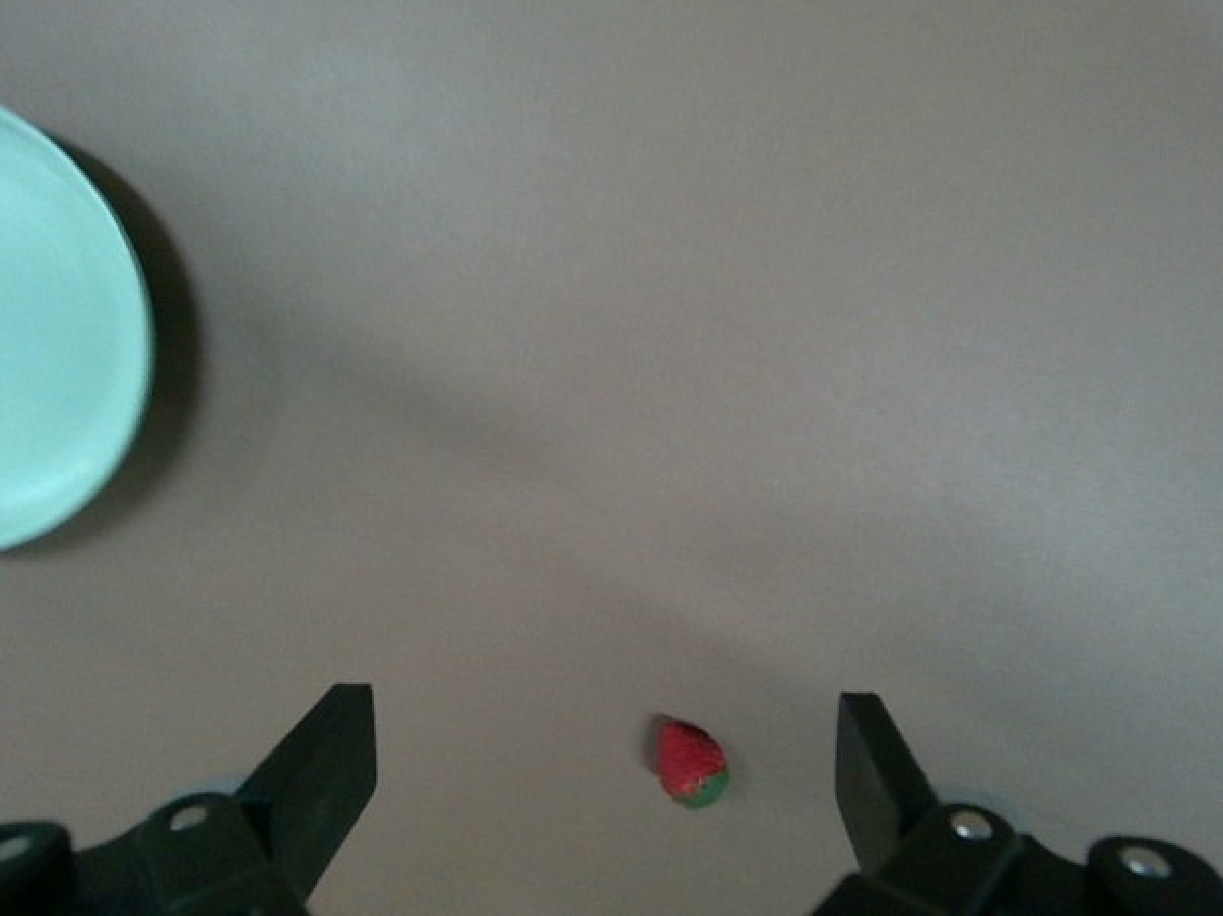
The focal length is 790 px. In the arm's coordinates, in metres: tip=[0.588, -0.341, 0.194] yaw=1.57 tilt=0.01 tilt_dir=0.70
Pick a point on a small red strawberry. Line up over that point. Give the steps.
Small red strawberry: at (693, 774)
Where the gripper would land: (632, 533)
Gap right in the image ≈ 0.025 m
Gap up in the image ≈ -0.104 m
Image right, in the arm's axes = (cos(yaw), sin(yaw)) = (cos(1.57), sin(1.57)) = (0.001, 1.000)
Image up, in the arm's axes = (-sin(yaw), cos(yaw)) = (-1.000, 0.001)
Move = gap right * image right + gap up * image up = 0.025 * (0.001, 1.000) + (-0.104) * (-1.000, 0.001) = (0.104, 0.025) m
Goal = tip + move = (0.588, -0.341) + (0.104, 0.025) = (0.692, -0.316) m
Distance to move = sqrt(0.104^2 + 0.025^2) = 0.107 m
Lined up to begin with (within 0.02 m)? 0.107 >= 0.02, so no
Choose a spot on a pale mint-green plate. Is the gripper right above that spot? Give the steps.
Pale mint-green plate: at (74, 301)
Where the gripper would land: (632, 533)
Gap right in the image ≈ -0.245 m
Gap up in the image ≈ 0.110 m
Image right, in the arm's axes = (cos(yaw), sin(yaw)) = (cos(1.57), sin(1.57)) = (0.001, 1.000)
Image up, in the arm's axes = (-sin(yaw), cos(yaw)) = (-1.000, 0.001)
Move = gap right * image right + gap up * image up = -0.245 * (0.001, 1.000) + 0.110 * (-1.000, 0.001) = (-0.110, -0.245) m
Goal = tip + move = (0.588, -0.341) + (-0.110, -0.245) = (0.478, -0.586) m
Distance to move = sqrt((-0.110)^2 + (-0.245)^2) = 0.269 m
Lined up (within 0.02 m)? 0.269 >= 0.02, so no
